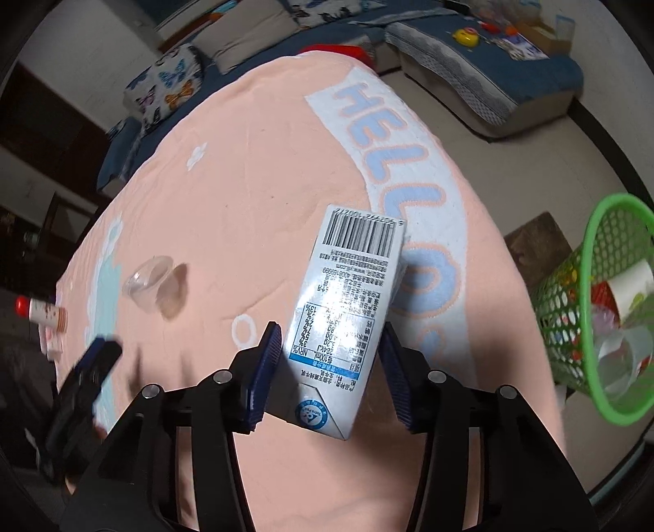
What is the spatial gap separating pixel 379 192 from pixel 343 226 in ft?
0.310

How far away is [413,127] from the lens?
0.688 feet

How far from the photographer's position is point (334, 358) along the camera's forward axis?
0.328 feet

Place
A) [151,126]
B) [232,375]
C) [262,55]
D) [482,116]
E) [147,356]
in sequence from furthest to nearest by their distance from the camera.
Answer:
[151,126] → [262,55] → [482,116] → [147,356] → [232,375]

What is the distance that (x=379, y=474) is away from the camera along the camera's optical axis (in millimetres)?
131

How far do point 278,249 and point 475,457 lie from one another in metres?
0.227

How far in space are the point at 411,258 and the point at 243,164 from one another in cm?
20.9

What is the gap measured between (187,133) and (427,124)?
40.69 inches

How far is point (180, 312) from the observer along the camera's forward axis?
22.9cm

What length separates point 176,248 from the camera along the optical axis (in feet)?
0.848

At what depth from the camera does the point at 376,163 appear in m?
0.207

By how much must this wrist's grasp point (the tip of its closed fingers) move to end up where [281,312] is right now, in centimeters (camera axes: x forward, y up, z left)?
(6.3, -0.1, 3.9)

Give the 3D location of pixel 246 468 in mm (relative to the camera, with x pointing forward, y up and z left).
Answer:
(159, -181, 73)

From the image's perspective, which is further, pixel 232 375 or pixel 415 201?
pixel 415 201

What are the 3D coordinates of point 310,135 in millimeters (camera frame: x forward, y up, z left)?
(242, 136, 21)

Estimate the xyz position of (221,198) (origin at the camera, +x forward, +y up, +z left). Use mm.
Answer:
(255, 72, 119)

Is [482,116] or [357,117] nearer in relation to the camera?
[357,117]

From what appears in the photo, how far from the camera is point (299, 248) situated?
20.4 cm

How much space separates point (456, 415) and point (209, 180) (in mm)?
322

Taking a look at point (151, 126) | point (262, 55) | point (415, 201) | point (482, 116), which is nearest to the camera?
point (415, 201)

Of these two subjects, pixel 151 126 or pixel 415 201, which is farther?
pixel 151 126

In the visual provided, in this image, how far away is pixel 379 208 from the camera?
19.3 cm

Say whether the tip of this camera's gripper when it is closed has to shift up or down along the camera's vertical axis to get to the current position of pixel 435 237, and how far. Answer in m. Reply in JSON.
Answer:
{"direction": "up", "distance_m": 0.055}

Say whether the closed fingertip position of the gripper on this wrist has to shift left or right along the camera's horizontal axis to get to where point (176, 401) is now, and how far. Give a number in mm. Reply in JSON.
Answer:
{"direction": "left", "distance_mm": 53}

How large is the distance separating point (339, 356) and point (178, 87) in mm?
1836

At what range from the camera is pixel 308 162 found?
230mm

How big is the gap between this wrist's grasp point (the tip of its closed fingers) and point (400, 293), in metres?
0.064
